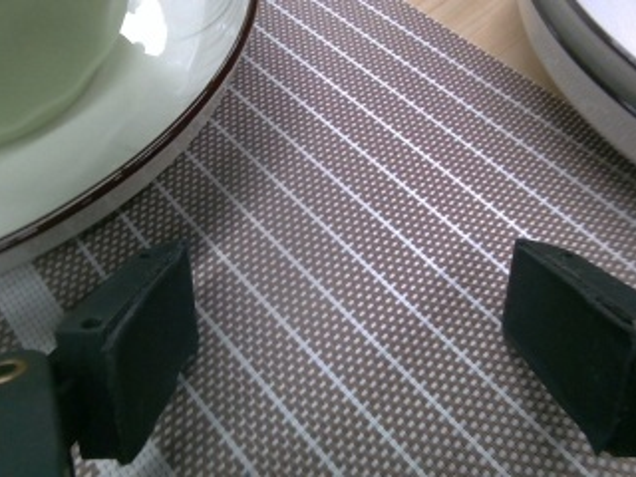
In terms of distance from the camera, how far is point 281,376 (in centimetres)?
9.9

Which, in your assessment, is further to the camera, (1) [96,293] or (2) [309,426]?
(2) [309,426]

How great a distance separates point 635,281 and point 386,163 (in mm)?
72

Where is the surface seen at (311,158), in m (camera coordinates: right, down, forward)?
(-0.002, -0.024, 0.128)

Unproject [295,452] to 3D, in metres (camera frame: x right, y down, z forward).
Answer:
(-0.005, 0.046, 0.092)

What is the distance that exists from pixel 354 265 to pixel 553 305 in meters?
0.048

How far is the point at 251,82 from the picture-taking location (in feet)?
0.463

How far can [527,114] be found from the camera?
0.138 metres

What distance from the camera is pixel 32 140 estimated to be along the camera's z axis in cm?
11.8

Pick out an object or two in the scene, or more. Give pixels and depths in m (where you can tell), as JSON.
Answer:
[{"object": "saucer", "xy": [36, 213]}, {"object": "mat", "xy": [364, 199], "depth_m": 0.122}, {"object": "plate", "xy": [621, 90], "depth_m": 0.098}]

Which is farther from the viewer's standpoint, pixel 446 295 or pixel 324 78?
pixel 324 78

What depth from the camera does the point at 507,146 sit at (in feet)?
0.432

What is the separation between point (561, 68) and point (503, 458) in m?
0.096

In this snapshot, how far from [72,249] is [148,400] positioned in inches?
2.41

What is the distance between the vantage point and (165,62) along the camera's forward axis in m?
0.131

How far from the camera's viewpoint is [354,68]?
0.145 meters

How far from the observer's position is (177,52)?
0.132 m
